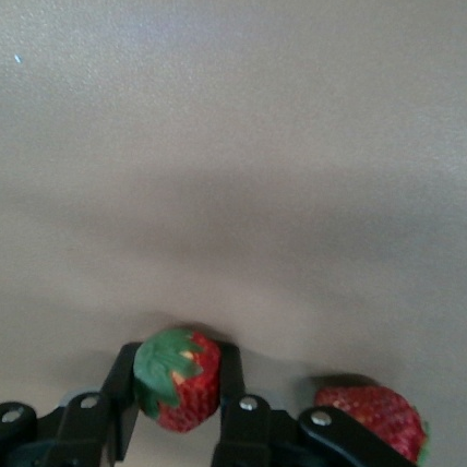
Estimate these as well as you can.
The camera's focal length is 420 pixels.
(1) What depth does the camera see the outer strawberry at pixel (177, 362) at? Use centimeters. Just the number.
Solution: 13.4
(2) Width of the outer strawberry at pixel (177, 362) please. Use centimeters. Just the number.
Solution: 2.7
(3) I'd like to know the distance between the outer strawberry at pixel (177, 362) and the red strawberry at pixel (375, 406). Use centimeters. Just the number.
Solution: 6.9
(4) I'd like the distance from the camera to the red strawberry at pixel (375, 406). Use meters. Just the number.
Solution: 0.141
